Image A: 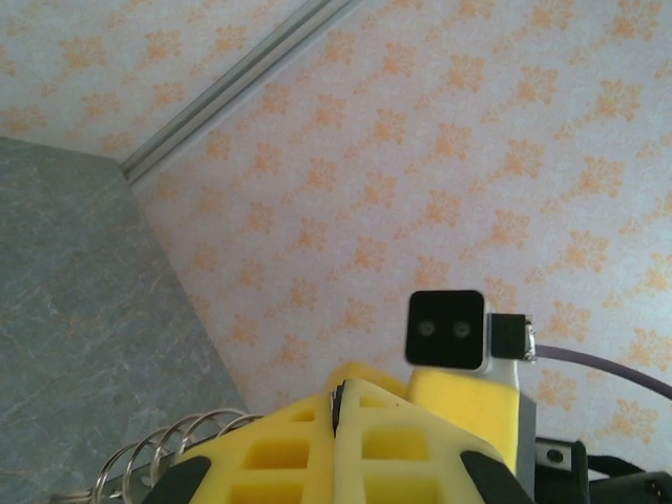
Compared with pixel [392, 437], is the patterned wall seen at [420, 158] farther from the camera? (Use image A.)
yep

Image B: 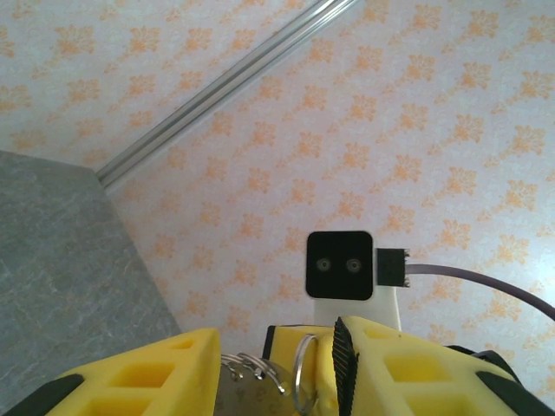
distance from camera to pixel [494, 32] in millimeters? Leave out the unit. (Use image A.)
545

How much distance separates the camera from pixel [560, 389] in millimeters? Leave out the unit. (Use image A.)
542

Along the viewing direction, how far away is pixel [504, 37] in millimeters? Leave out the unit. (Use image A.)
541

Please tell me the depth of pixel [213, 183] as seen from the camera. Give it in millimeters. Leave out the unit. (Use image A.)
692

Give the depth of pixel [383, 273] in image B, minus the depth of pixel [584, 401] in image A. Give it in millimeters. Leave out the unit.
-340

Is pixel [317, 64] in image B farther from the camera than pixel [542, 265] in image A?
yep

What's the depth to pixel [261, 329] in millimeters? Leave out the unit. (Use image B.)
671

